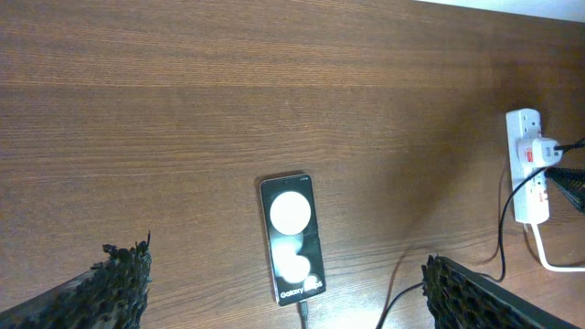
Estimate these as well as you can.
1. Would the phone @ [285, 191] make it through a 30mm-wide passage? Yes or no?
No.
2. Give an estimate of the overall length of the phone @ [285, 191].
I make the phone @ [285, 191] about 165mm.
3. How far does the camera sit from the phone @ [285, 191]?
The camera is 391mm from the phone @ [285, 191].
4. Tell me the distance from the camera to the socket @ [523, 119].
I'd say 529mm.
